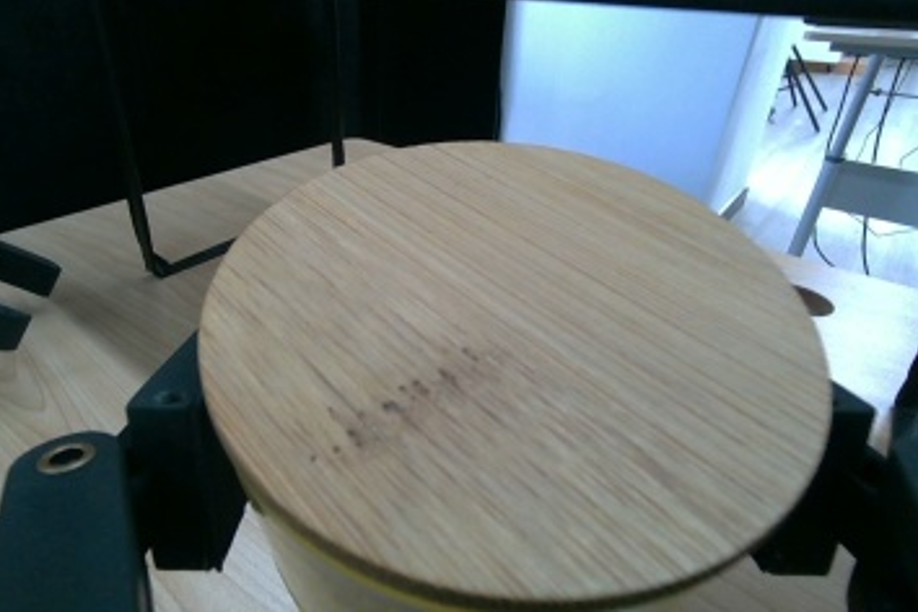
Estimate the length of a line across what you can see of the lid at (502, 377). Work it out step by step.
Physical size ≈ 7.5 cm
Endpoints: (203, 377), (825, 377)
Size in pixels = 825 - 203 = 622 px
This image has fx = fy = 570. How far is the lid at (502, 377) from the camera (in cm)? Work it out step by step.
Distance from the camera = focal length · physical size / size in pixels = 570 · 7.5 / 622 = 6.9 cm
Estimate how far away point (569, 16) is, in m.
1.67
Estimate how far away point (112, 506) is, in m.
0.06
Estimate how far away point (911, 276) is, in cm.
171.9
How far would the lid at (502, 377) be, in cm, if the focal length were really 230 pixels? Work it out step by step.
Distance from the camera = focal length · physical size / size in pixels = 230 · 7.5 / 622 = 2.8 cm
